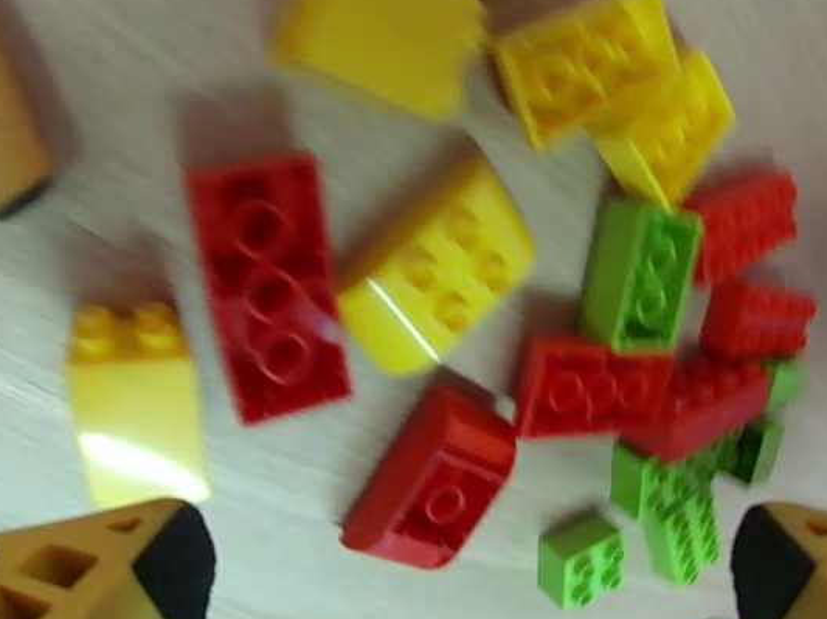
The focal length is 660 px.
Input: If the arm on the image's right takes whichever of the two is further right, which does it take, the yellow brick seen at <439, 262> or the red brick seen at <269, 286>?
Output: the yellow brick
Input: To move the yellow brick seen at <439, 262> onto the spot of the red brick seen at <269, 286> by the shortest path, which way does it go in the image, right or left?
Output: left
